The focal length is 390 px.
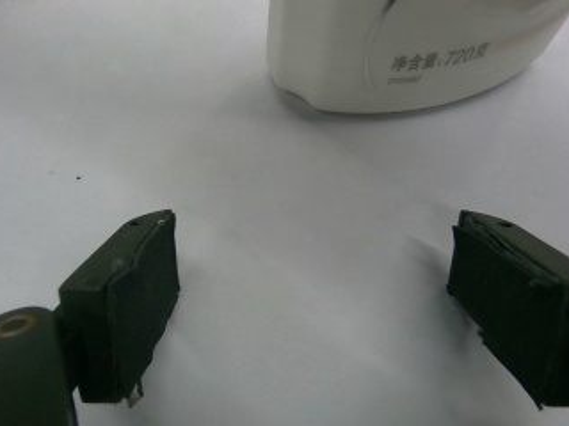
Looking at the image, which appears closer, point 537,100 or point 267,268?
point 267,268

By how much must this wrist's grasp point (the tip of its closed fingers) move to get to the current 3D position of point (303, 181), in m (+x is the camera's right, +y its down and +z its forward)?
(-0.002, -0.016, 0.007)

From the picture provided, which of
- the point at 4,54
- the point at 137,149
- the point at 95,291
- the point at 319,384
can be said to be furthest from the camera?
the point at 4,54

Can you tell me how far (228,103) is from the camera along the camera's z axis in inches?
5.30

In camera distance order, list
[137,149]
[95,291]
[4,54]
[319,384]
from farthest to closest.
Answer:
1. [4,54]
2. [137,149]
3. [319,384]
4. [95,291]

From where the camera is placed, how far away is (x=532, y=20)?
0.112 m

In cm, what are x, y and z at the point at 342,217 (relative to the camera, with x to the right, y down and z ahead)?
(1.7, 0.1, 11.4)

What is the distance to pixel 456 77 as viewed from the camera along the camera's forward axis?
0.120 m

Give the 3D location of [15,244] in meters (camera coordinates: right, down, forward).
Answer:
(-0.078, 0.009, 0.111)

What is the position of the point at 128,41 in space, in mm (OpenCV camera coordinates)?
(-61, -67, 149)

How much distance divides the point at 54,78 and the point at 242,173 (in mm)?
83

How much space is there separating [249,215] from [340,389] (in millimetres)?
53

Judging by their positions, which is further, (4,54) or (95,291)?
(4,54)

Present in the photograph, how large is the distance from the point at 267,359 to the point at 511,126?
0.109 m

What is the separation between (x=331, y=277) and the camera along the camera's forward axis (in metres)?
0.106

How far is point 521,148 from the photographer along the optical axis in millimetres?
126

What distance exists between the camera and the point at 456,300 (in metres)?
0.093

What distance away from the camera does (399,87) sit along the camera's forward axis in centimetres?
11.9

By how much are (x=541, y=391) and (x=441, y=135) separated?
0.085 meters

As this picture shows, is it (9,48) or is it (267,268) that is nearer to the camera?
(267,268)

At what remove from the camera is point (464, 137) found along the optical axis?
0.419 feet

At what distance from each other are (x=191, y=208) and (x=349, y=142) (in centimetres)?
5.5

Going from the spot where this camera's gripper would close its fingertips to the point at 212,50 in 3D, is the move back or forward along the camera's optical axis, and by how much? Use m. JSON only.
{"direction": "forward", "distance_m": 0.034}

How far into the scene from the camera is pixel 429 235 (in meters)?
0.112

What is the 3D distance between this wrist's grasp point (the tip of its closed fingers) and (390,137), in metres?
0.044

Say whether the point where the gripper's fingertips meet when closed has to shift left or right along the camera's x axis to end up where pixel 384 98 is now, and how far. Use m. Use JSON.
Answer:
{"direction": "right", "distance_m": 0.024}

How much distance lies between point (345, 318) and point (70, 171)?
0.096 metres
